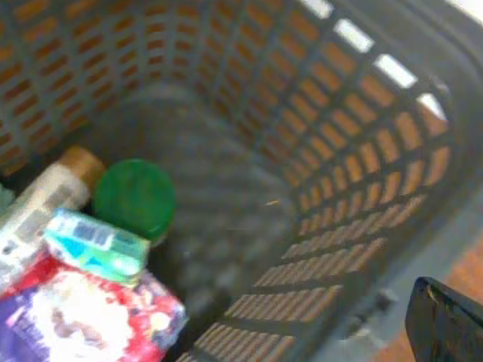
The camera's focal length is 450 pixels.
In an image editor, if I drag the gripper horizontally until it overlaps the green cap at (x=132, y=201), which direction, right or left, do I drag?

left

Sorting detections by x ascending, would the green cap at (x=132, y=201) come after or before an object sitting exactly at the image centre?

before

